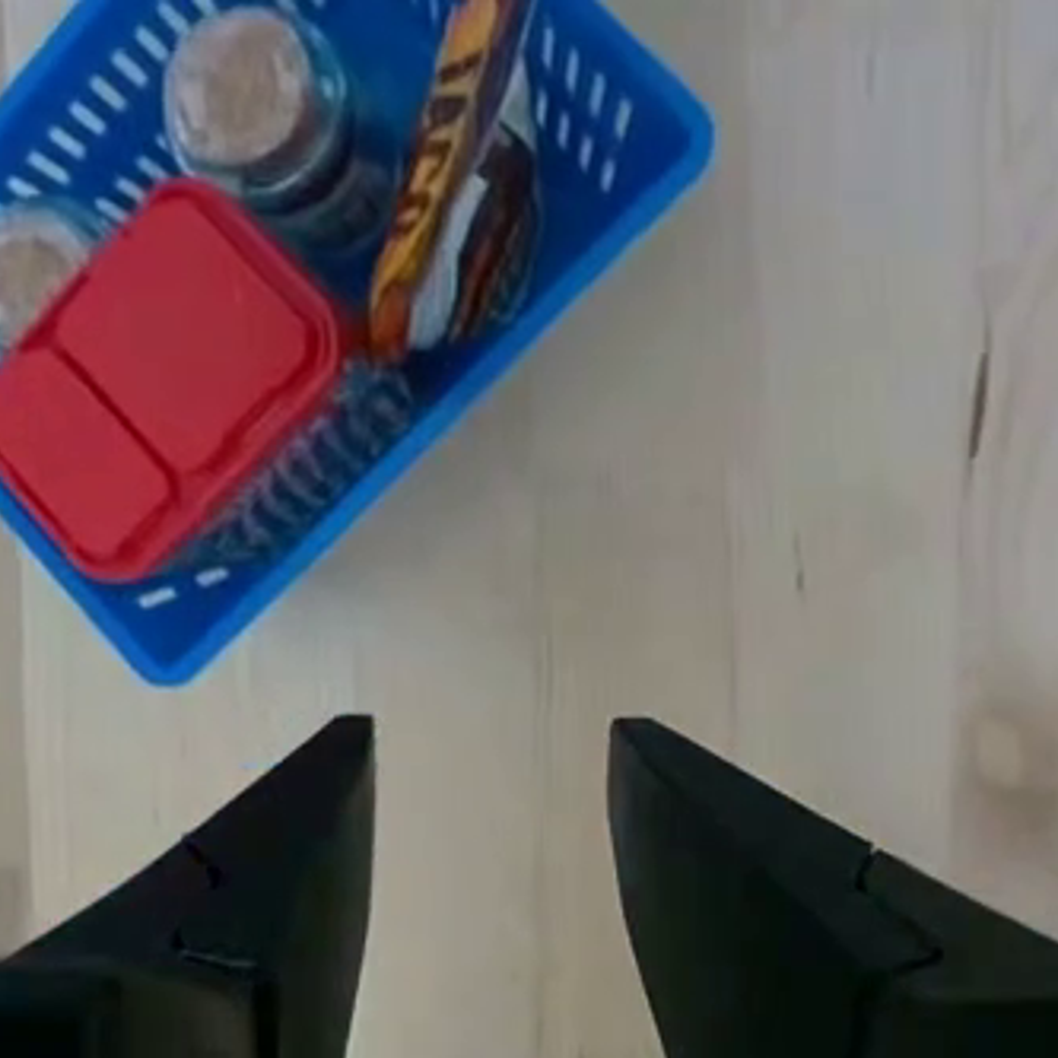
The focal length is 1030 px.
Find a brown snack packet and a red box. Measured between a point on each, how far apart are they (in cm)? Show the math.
Brown snack packet: at (449, 160), depth ≈ 16.9 cm
Red box: at (150, 376), depth ≈ 17.8 cm
Offset in the image plane ≈ 6.1 cm
Depth offset = 17.8 - 16.9 = 0.9 cm
Total distance = sqrt(offset in the image plane^2 + depth offset^2) = sqrt(6.1^2 + 0.9^2) = 6.2 cm
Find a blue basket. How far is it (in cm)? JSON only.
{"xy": [643, 160], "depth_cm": 20.1}
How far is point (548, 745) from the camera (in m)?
0.26
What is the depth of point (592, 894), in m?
0.26
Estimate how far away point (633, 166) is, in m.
0.20
